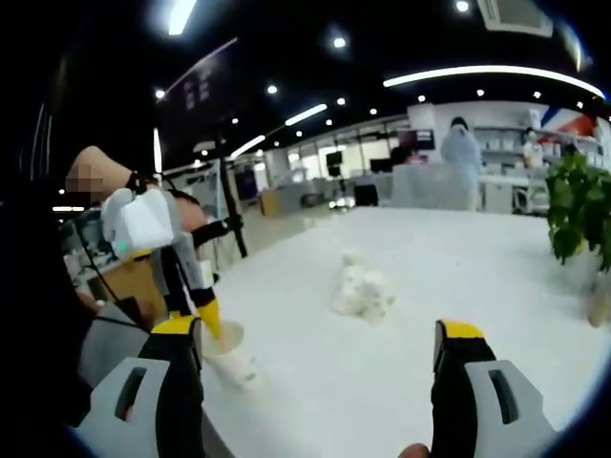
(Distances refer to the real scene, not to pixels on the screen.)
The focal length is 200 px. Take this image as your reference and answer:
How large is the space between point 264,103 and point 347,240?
4235 millimetres

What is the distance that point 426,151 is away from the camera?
2587 millimetres

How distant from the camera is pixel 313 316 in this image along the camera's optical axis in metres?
0.384

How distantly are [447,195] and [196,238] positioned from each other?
1.135 m

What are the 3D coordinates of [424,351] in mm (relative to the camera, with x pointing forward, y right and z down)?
(237, 165, 181)

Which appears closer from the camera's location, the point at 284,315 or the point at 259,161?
the point at 284,315

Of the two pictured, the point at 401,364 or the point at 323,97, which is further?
the point at 323,97

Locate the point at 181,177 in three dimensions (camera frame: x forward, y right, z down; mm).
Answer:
(4791, -3877, -1586)

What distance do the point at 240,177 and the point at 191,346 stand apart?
578.4 cm

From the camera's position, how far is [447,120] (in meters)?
3.489

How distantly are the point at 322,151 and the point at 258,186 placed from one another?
2.026 m

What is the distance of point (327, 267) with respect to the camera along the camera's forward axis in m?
0.584

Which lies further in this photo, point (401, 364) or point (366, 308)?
point (366, 308)

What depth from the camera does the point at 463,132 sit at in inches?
63.20

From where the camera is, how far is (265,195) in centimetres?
509.0

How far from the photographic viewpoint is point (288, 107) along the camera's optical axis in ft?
13.429

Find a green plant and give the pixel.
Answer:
(579, 210)

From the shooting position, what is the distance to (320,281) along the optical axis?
51.0 centimetres
